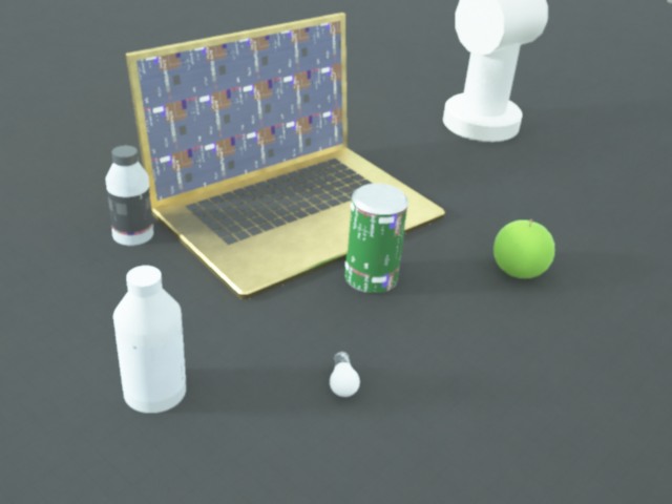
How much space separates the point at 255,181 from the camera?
111.8cm

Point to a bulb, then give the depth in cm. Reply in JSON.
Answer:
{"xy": [343, 376], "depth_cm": 77.6}

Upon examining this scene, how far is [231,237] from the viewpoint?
39.10 inches

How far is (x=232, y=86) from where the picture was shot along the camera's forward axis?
3.438ft

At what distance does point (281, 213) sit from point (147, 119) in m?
0.22

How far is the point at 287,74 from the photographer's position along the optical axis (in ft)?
3.60

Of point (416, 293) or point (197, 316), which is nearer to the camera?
point (197, 316)

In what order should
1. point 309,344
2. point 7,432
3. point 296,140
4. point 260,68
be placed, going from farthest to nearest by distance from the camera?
point 296,140 → point 260,68 → point 309,344 → point 7,432

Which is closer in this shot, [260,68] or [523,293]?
[523,293]

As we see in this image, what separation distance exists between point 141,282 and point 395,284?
357mm

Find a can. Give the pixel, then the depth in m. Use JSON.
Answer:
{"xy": [376, 237], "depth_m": 0.885}

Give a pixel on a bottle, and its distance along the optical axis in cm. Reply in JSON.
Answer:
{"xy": [150, 343], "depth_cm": 70.6}

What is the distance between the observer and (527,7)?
120.2 centimetres

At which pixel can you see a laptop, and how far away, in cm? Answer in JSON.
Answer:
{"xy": [255, 150], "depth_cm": 111.2}

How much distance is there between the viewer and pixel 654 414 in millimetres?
801

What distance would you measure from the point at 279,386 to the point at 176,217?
332 mm

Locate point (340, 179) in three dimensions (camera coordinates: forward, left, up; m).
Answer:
(1.139, -0.007, 0.109)

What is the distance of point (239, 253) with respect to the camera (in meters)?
0.97

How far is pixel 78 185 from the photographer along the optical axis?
1099 millimetres

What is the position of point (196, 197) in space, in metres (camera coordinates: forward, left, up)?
(1.069, 0.195, 0.076)

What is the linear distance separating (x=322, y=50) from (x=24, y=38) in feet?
2.48
